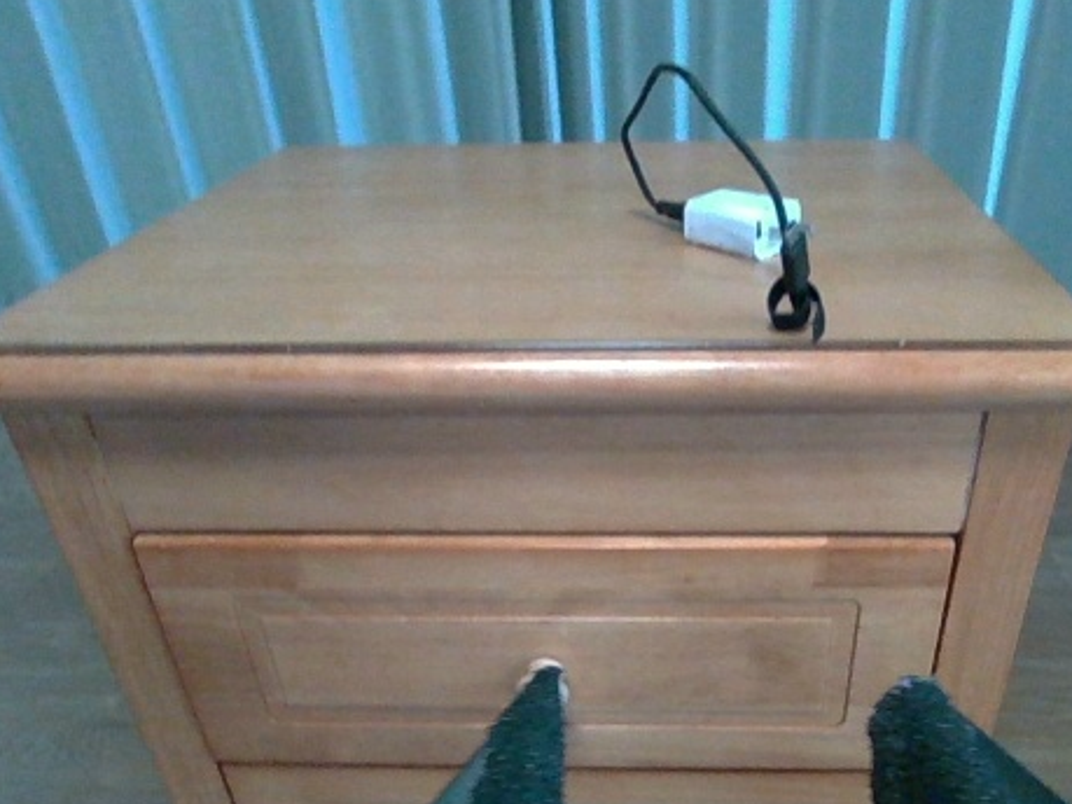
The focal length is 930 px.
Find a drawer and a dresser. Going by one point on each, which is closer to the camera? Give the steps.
Drawer: pixel (713, 653), depth ≈ 44.0 cm
Dresser: pixel (402, 426), depth ≈ 38.4 cm
Comparison: 38.4 < 44.0
Answer: dresser
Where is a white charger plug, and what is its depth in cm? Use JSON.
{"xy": [729, 220], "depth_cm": 45.1}
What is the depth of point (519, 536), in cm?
41.5
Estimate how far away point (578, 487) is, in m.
0.397
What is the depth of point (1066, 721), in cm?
85.3
